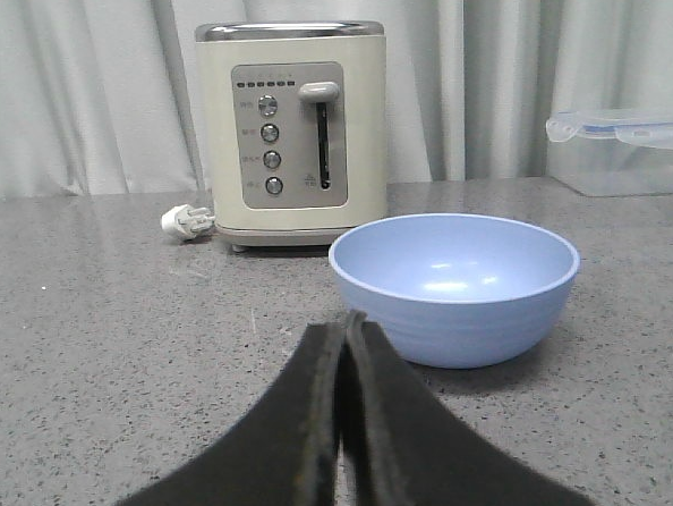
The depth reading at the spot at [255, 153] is 42.8 centimetres.
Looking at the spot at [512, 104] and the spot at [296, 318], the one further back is the spot at [512, 104].
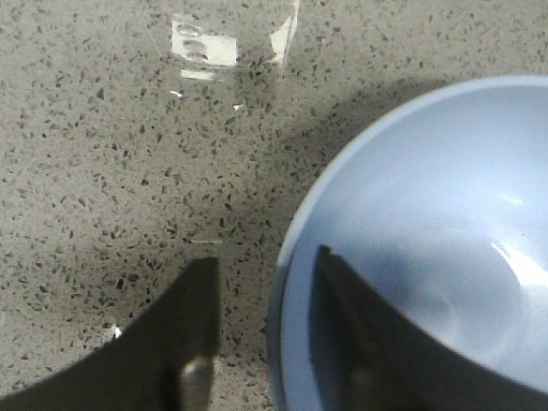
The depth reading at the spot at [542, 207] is 16.1 centimetres.
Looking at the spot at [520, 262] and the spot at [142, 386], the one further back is the spot at [520, 262].
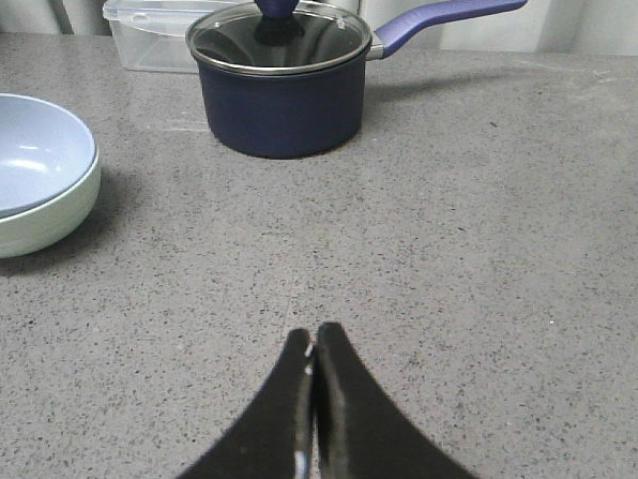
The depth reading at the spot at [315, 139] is 48.0 centimetres.
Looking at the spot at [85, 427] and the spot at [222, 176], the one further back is the spot at [222, 176].
